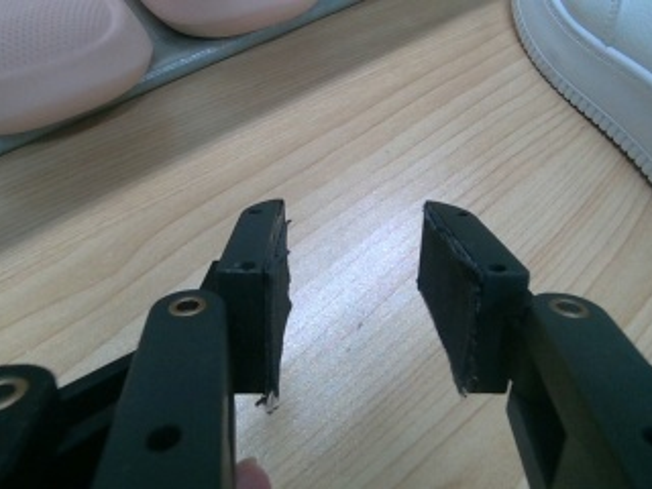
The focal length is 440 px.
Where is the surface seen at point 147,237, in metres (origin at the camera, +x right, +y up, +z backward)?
(-0.066, 0.003, -0.163)

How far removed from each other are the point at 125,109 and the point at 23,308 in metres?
0.098

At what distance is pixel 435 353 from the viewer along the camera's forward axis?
15.0 cm

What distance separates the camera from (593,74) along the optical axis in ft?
0.698

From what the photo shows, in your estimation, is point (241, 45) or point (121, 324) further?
point (241, 45)

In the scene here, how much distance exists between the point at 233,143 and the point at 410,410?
129mm

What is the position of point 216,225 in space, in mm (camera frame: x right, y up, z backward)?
(-42, 7, -169)

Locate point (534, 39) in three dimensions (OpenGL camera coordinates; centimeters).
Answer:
(11.6, 11.4, -24.4)

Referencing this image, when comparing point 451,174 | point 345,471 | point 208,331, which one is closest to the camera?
point 208,331

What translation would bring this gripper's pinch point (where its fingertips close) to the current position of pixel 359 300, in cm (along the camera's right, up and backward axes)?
(0.2, -1.8, -4.6)

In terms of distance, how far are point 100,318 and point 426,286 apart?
106 millimetres

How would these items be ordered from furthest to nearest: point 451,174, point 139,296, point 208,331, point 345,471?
point 451,174
point 139,296
point 345,471
point 208,331

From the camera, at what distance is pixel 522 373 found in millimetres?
77

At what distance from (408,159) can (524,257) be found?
0.064 metres

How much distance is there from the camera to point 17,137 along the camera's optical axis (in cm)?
17.6

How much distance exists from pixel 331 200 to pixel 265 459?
9.8cm

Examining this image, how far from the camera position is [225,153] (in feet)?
0.619

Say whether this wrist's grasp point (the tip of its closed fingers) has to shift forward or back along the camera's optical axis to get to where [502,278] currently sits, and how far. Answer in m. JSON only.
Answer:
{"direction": "back", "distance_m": 0.034}

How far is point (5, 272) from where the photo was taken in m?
0.151

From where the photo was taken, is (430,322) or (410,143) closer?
(430,322)

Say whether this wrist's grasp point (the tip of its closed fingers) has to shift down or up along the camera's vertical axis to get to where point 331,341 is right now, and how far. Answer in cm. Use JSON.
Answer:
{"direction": "down", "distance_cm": 3.0}

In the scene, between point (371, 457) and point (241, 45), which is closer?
point (371, 457)

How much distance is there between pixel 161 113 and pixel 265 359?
15.3 centimetres

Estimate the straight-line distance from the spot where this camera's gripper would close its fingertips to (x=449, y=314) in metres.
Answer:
0.027

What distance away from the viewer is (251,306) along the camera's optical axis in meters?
0.081

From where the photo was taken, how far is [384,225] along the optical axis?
0.579 feet

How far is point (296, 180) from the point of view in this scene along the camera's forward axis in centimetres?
18.5
